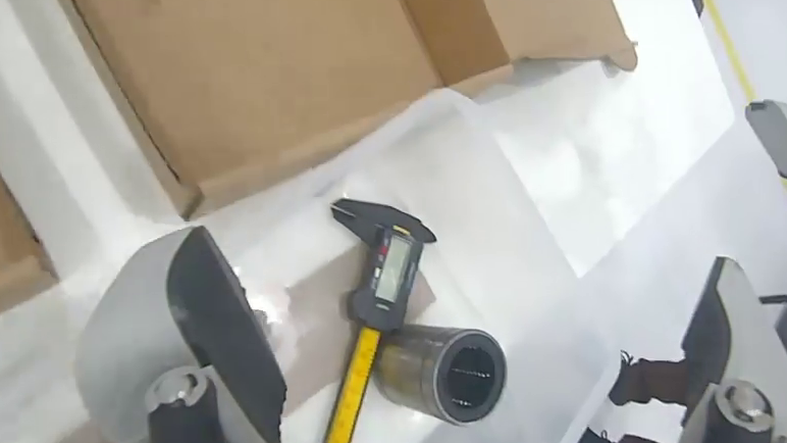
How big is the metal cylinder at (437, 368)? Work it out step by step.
Actual size ≈ 7.4 cm
Endpoints: (379, 352), (502, 387)
Size in pixels = √((502 − 379)² + (387 − 352)²) = 128 px
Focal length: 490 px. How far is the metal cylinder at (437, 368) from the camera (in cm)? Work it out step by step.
Depth = focal length × actual size ÷ size in pixels = 490 × 7.4 ÷ 128 = 28.3 cm
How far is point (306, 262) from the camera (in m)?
0.289
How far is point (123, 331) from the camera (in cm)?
8.9
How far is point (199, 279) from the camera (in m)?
0.102
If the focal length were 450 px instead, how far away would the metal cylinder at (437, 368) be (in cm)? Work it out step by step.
Depth = focal length × actual size ÷ size in pixels = 450 × 7.4 ÷ 128 = 26.0 cm
